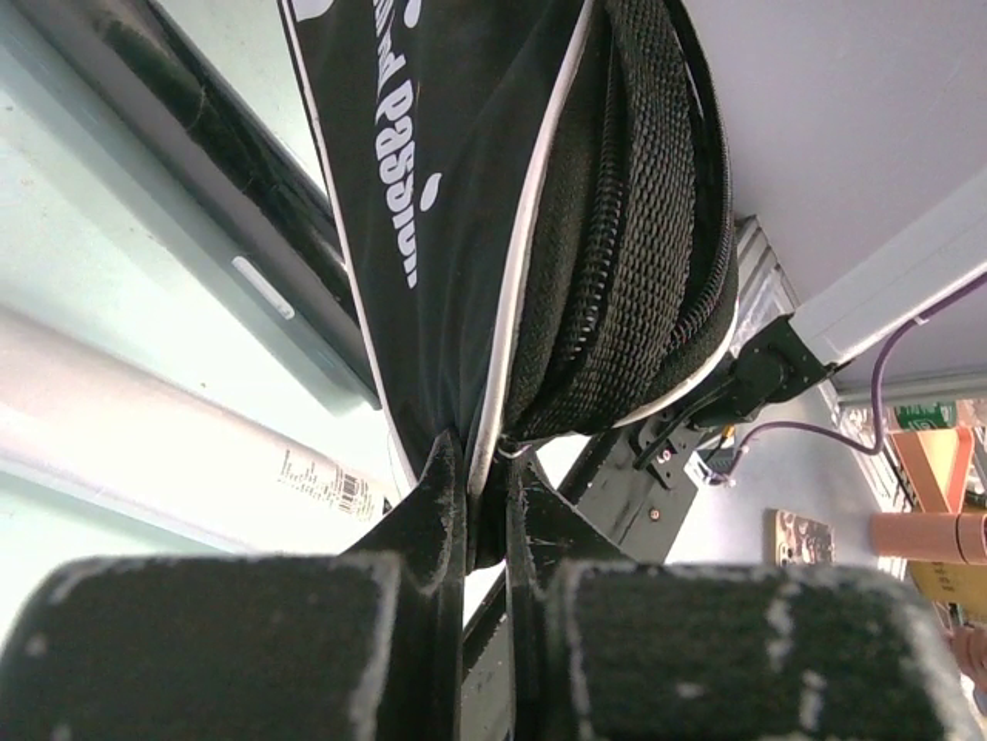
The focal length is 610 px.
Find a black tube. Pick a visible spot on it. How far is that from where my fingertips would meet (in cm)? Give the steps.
Where the fingertips would meet: pixel (490, 441), depth ≈ 14.9 cm
Black tube: pixel (128, 53), depth ≈ 30.1 cm
Ahead = object depth - fingertip depth = 30.1 - 14.9 = 15.2 cm
Right of the fingertips ≈ -18.3 cm
Down from the fingertips ≈ -17.5 cm
Total distance = √(ahead² + right² + down²) = √(15.2² + (-18.3)² + (-17.5)²) = 29.5 cm
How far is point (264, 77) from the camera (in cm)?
39.3
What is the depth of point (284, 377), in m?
0.375
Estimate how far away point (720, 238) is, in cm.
14.7
